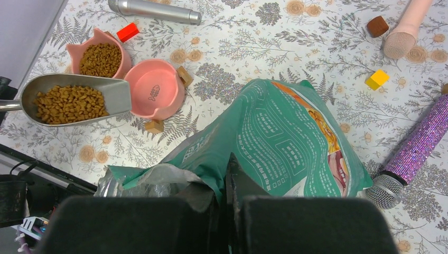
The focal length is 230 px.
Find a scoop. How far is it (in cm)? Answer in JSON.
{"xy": [114, 87], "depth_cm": 35.8}
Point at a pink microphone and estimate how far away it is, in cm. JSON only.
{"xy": [402, 37], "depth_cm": 42.1}
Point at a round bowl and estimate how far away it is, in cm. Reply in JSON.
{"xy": [157, 90], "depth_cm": 49.2}
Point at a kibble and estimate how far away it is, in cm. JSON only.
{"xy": [70, 104], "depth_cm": 33.3}
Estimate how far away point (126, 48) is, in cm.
56.0
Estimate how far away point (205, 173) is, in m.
0.103
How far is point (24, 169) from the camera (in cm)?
52.2
